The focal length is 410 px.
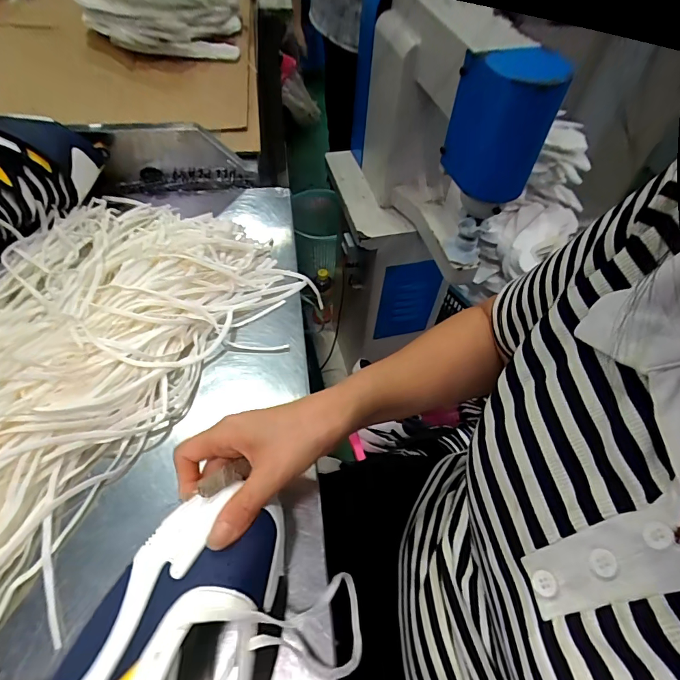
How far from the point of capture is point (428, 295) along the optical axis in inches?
37.50

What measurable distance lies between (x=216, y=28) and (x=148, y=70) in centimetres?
19.6

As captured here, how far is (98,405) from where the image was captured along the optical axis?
379 mm

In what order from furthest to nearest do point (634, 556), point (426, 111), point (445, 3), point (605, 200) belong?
point (605, 200)
point (426, 111)
point (445, 3)
point (634, 556)

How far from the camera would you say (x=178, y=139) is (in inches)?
23.37

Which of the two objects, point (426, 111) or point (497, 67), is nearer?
point (497, 67)

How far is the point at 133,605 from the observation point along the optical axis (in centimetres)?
25.0

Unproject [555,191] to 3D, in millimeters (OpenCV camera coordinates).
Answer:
(615, -424, 1193)

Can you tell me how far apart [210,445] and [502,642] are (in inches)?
8.15

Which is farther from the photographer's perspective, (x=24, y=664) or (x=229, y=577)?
(x=24, y=664)

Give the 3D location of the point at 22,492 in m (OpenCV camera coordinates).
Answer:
(-0.270, 0.130, 0.349)

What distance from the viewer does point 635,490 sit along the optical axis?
0.616ft

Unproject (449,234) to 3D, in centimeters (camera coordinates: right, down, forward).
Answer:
(18.3, -17.7, 69.8)

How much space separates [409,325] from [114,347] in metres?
0.744

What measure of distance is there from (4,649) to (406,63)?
2.512 feet

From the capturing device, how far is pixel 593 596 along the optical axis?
0.181m

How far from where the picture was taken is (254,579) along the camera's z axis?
27.1 centimetres

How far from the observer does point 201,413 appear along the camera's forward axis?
0.515 meters

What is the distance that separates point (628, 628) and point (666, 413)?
3.54 inches

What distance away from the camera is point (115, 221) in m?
0.557

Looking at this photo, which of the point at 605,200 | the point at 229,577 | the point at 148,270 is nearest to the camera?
the point at 229,577

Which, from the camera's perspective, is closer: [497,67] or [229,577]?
[229,577]

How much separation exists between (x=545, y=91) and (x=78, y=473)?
1.950ft
